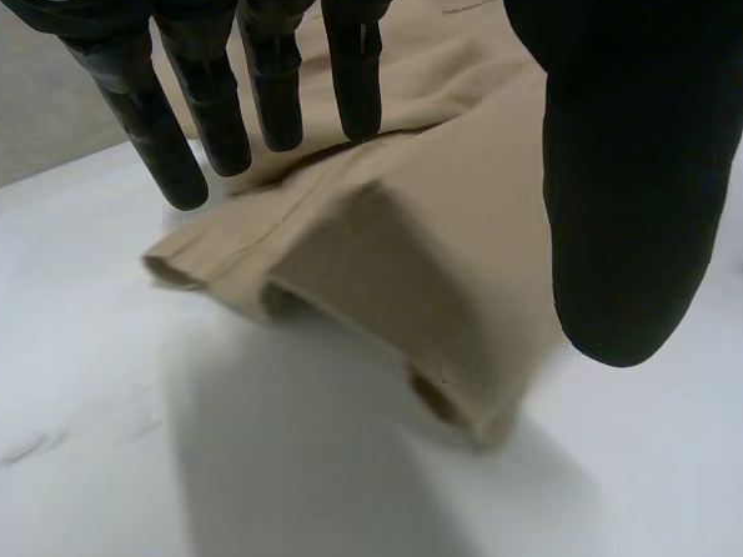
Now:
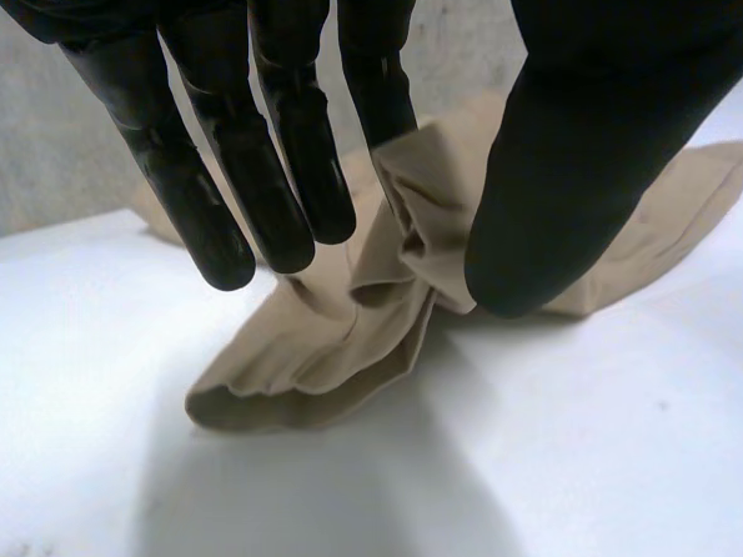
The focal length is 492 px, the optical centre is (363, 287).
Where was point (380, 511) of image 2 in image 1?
[323, 360]
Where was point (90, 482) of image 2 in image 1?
[83, 386]
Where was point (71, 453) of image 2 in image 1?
[61, 371]
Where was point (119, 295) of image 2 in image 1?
[68, 245]
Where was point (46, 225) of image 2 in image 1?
out of view
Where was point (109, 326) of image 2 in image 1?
[66, 272]
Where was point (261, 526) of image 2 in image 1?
[232, 387]
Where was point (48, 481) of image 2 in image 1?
[46, 393]
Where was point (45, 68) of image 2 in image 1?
out of view
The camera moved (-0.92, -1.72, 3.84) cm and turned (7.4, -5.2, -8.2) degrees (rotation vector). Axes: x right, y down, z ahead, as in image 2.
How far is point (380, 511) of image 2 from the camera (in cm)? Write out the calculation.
Match in image 1: (323, 360)
Lens distortion: small
Corrected for the turn = (323, 360) rotated by (-7.4, 5.2, 8.2) degrees = (352, 422)
Parallax in y = 422 - 511 = -89 px
Pixels from centre = 422 - 287 = 135 px
Depth = (focal length * move down - pixels from centre * move ahead) / parallax = (492 * (-1.72) - 135 * 3.84) / (-89) = (-846.24 - 518.4) / (-89) = -1364.64 / (-89) = 15.3 cm
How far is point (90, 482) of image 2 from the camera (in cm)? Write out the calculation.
Match in image 1: (83, 386)
Lens distortion: small
Corrected for the turn = (83, 386) rotated by (-7.4, 5.2, 8.2) degrees = (117, 410)
Parallax in y = 410 - 482 = -72 px
Pixels from centre = 410 - 287 = 123 px
Depth = (focal length * move down - pixels from centre * move ahead) / parallax = (492 * (-1.72) - 123 * 3.84) / (-72) = (-846.24 - 472.32) / (-72) = -1318.56 / (-72) = 18.3 cm
